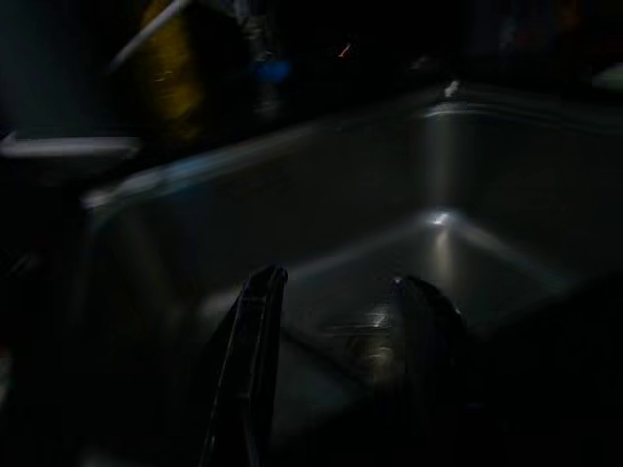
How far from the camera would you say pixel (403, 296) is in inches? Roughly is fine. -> 4
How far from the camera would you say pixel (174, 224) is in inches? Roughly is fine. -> 18
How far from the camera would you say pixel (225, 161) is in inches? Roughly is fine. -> 19
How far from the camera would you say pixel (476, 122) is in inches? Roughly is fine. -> 20
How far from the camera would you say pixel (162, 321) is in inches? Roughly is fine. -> 18
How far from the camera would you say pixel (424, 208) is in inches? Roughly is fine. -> 23
